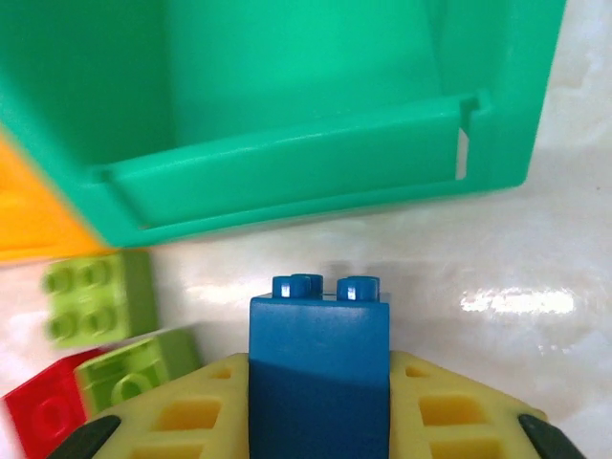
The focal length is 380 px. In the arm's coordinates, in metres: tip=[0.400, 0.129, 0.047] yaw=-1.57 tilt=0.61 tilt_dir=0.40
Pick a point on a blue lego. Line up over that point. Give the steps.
Blue lego: at (318, 335)
Going straight down, the gripper lands at: (308, 375)
Error right in the image ≈ 0.007 m
Error up in the image ≈ 0.013 m
Image right, in the arm's axes = (cos(yaw), sin(yaw)) = (cos(-1.57), sin(-1.57)) = (0.001, -1.000)
Image up, in the arm's axes = (-sin(yaw), cos(yaw)) = (1.000, 0.001)
Move = error right * image right + error up * image up = 0.007 * (0.001, -1.000) + 0.013 * (1.000, 0.001) = (0.013, -0.007) m
Target = tip + move = (0.400, 0.129) + (0.013, -0.007) = (0.413, 0.122) m
Distance to move = sqrt(0.013^2 + (-0.007)^2) = 0.015 m
Lined up to begin with (within 0.02 m)? 0.015 < 0.02, so yes
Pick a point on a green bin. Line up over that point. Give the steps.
Green bin: at (287, 182)
Going straight down, the gripper lands at: (308, 375)
Error right in the image ≈ -0.005 m
Error up in the image ≈ 0.049 m
Image right, in the arm's axes = (cos(yaw), sin(yaw)) = (cos(-1.57), sin(-1.57)) = (0.001, -1.000)
Image up, in the arm's axes = (-sin(yaw), cos(yaw)) = (1.000, 0.001)
Move = error right * image right + error up * image up = -0.005 * (0.001, -1.000) + 0.049 * (1.000, 0.001) = (0.049, 0.005) m
Target = tip + move = (0.400, 0.129) + (0.049, 0.005) = (0.449, 0.134) m
Distance to move = sqrt(0.049^2 + 0.005^2) = 0.049 m
Lined up to begin with (within 0.02 m)? 0.049 >= 0.02, so no
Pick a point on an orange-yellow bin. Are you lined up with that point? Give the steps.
Orange-yellow bin: at (24, 225)
Going straight down, the gripper lands at: (308, 375)
Error right in the image ≈ -0.090 m
Error up in the image ≈ 0.041 m
Image right, in the arm's axes = (cos(yaw), sin(yaw)) = (cos(-1.57), sin(-1.57)) = (0.001, -1.000)
Image up, in the arm's axes = (-sin(yaw), cos(yaw)) = (1.000, 0.001)
Move = error right * image right + error up * image up = -0.090 * (0.001, -1.000) + 0.041 * (1.000, 0.001) = (0.041, 0.090) m
Target = tip + move = (0.400, 0.129) + (0.041, 0.090) = (0.441, 0.219) m
Distance to move = sqrt(0.041^2 + 0.090^2) = 0.099 m
Lined up (within 0.02 m)? 0.099 >= 0.02, so no
